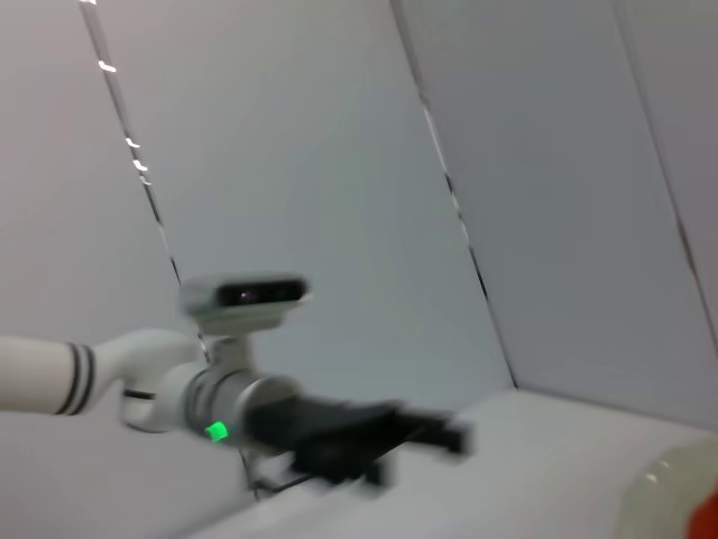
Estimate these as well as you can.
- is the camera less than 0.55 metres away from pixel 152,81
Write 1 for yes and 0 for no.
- 0
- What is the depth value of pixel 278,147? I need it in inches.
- 35.7 inches
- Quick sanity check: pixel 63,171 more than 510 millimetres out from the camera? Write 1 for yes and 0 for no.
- 1
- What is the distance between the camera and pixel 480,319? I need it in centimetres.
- 99.5 centimetres
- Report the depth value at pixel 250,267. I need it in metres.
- 0.892 metres
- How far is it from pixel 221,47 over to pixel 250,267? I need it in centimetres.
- 28.7 centimetres
